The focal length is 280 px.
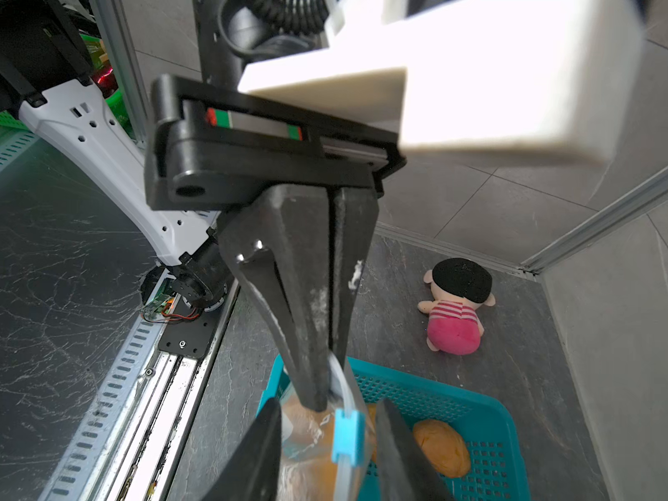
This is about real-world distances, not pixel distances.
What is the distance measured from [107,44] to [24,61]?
0.304m

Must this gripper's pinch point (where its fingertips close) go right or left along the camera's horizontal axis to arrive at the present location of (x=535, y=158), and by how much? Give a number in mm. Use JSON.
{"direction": "right", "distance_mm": 31}

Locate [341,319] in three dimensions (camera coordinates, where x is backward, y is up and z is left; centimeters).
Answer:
(-11.0, -2.5, -0.3)

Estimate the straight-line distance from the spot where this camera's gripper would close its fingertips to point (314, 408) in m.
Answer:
0.015

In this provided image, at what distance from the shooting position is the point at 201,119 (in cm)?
8.4

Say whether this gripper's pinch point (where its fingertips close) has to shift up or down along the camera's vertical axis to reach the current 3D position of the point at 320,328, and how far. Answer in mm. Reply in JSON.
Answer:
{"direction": "up", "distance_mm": 23}

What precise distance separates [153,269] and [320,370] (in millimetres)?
485

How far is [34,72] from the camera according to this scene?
26.4cm

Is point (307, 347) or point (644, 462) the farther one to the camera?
point (644, 462)

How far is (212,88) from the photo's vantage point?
3.57 inches

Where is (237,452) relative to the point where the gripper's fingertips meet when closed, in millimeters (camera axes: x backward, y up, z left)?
(26, 4, 24)

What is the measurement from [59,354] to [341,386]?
0.491 m

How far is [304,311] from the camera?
102 millimetres

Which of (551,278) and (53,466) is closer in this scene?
(53,466)

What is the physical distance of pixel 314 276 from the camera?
4.03 inches

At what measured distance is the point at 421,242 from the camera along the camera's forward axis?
0.679 metres

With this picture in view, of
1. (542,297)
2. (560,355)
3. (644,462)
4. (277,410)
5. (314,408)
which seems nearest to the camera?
(277,410)

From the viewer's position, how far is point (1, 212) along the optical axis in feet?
1.528

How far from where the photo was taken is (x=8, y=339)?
15.13 inches

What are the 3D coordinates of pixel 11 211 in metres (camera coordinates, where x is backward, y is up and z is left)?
(-0.471, 0.063, 0.547)

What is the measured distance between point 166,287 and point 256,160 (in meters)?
0.468

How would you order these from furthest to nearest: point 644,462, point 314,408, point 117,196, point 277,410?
point 644,462
point 117,196
point 314,408
point 277,410

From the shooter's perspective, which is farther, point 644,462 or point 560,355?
point 560,355

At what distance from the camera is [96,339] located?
411 mm

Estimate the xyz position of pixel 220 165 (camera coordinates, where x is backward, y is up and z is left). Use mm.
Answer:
(-84, 24, 34)

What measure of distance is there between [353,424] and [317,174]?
0.081m

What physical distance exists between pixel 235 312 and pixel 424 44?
49.3 centimetres
